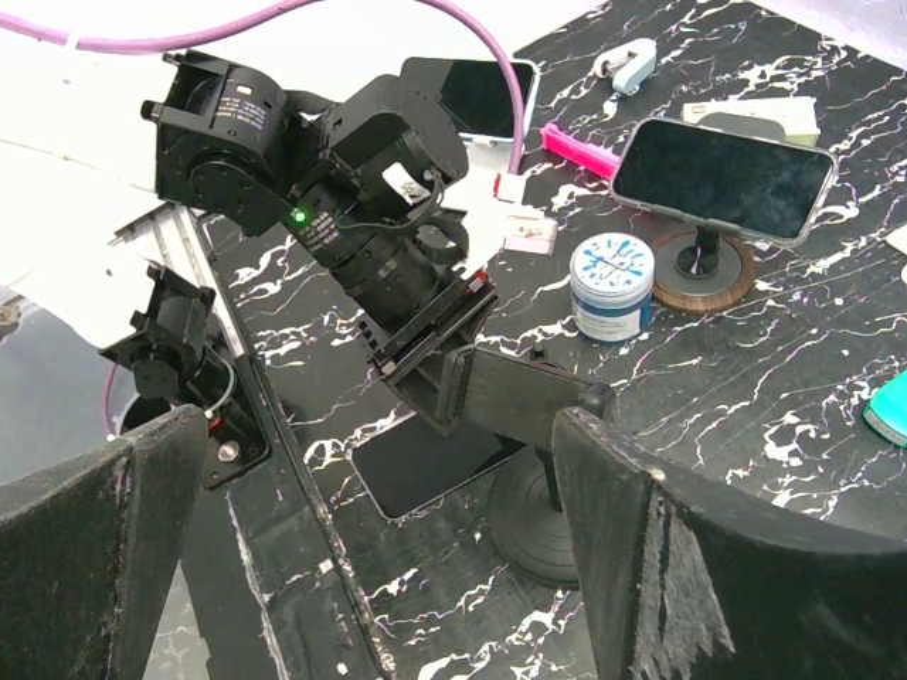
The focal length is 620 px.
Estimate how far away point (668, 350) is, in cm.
50.8
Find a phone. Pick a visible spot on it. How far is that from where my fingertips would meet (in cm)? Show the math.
Where the fingertips would meet: at (376, 419), depth: about 14.9 cm
Phone: at (740, 184), depth: about 46.0 cm
Forward = object depth - fingertip depth = 46.0 - 14.9 = 31.1 cm
Right of the fingertips: about 25.7 cm
Down from the fingertips: about -13.9 cm
Distance = sqrt(forward^2 + right^2 + down^2) = sqrt(31.1^2 + 25.7^2 + (-13.9)^2) = 42.7 cm
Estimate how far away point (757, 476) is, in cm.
43.6
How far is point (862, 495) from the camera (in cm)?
41.2
